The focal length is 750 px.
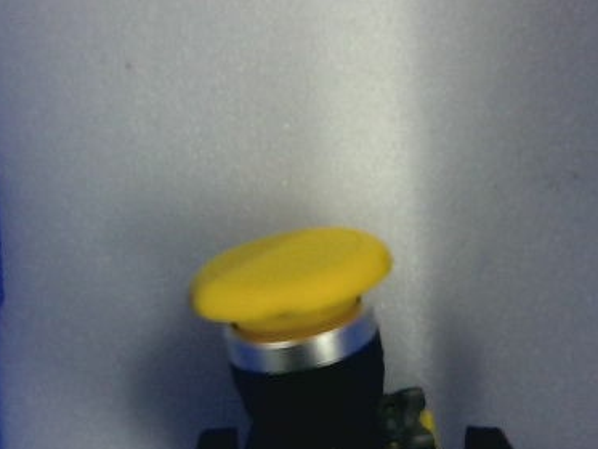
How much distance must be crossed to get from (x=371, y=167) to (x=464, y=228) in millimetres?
24

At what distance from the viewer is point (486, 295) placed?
0.16 m

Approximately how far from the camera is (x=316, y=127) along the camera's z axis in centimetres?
16.0

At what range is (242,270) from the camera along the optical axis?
142mm

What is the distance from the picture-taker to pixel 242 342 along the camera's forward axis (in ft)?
0.45

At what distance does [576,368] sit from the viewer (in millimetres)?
165

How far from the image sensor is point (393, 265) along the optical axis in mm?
164

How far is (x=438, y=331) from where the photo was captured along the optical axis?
0.17m

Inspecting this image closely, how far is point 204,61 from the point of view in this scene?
6.25 inches

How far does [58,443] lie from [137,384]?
0.02 metres

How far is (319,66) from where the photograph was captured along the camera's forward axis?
0.517 ft

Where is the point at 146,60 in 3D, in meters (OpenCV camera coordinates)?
(-0.033, -0.035, 0.159)

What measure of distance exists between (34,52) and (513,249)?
0.11 metres

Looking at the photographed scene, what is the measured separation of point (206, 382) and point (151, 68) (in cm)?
7.1

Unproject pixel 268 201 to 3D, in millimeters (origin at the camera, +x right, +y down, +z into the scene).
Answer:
(-7, -5, 163)

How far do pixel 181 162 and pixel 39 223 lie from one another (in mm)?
35

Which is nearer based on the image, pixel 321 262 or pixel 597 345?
pixel 321 262

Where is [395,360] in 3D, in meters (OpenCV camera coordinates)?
(0.021, 0.030, 0.167)

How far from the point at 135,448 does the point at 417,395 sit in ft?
0.22

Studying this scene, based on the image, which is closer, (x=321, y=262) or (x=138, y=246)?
(x=321, y=262)
